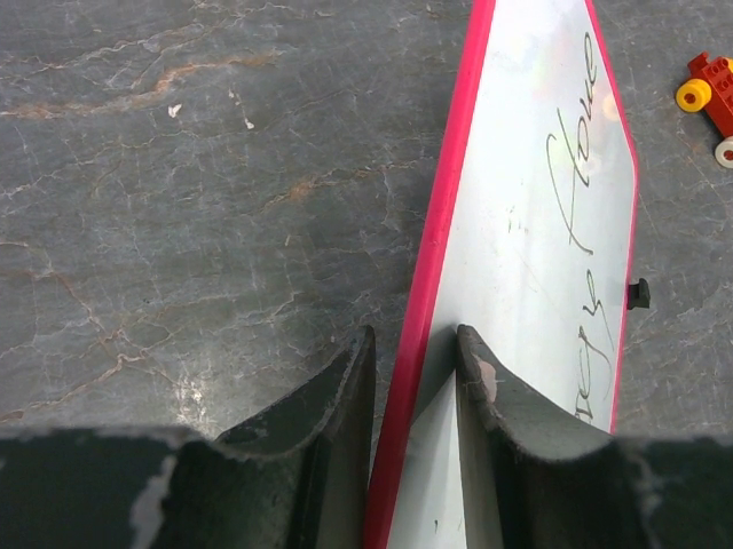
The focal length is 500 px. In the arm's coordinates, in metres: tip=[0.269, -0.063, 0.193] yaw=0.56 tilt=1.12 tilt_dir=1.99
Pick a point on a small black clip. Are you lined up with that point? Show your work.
Small black clip: pixel (637, 292)
Where the gripper would land if lowered straight down: (414, 337)
Error right in the image: about 0.225 m
Error up in the image: about 0.055 m
Image right, in the arm's axes = (cos(yaw), sin(yaw)) = (cos(0.56), sin(0.56)) = (0.847, 0.531)
Image up, in the arm's axes = (-sin(yaw), cos(yaw)) = (-0.531, 0.847)
Move = error right * image right + error up * image up = 0.225 * (0.847, 0.531) + 0.055 * (-0.531, 0.847) = (0.161, 0.166) m
New position = tip + move = (0.269, -0.063) + (0.161, 0.166) = (0.430, 0.103) m
Distance to move = sqrt(0.161^2 + 0.166^2) = 0.231 m
Lined up (within 0.02 m)? 0.231 >= 0.02, so no
